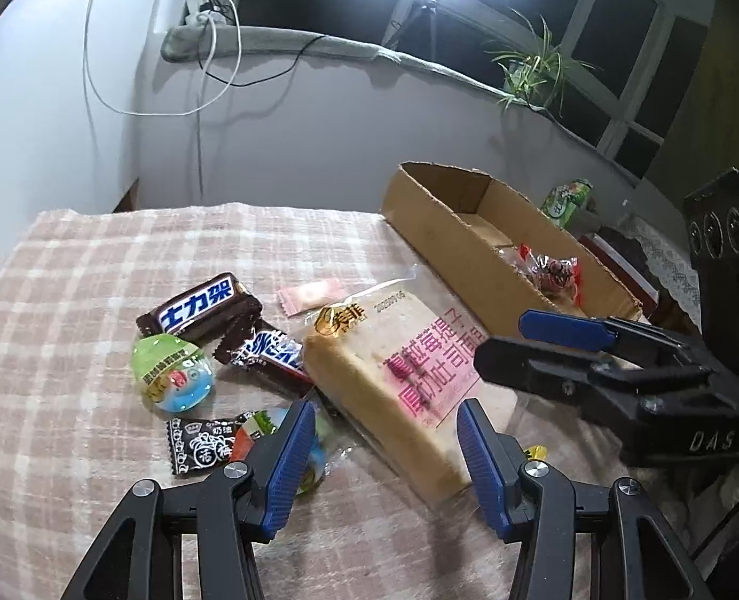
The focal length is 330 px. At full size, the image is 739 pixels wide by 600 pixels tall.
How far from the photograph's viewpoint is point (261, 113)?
1.803ft

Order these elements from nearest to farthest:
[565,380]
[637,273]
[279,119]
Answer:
1. [565,380]
2. [279,119]
3. [637,273]

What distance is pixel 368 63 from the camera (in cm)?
52.6

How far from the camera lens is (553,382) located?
9.1 centimetres

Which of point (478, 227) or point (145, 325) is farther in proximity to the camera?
point (478, 227)

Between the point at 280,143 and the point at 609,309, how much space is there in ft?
2.084

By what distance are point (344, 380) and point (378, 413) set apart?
0.068 ft

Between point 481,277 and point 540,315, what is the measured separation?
0.069m

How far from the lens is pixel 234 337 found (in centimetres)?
17.0

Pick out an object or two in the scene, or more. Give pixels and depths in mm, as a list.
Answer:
- pink sachet (309, 297): 219 mm
- cardboard box (446, 239): 263 mm
- green carton (568, 200): 807 mm
- black-and-white candy (200, 444): 125 mm
- green jelly cup (174, 373): 137 mm

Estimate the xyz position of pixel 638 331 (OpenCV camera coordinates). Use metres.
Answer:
(0.144, 0.014, 0.132)

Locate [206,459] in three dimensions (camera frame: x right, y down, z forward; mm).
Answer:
(-74, 70, 122)

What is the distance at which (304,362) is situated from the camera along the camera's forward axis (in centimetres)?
15.3

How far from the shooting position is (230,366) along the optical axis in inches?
6.66

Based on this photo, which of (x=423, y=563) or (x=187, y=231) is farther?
(x=187, y=231)

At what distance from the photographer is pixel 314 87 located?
0.541m

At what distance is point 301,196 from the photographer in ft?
2.299

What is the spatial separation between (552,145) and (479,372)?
912 millimetres
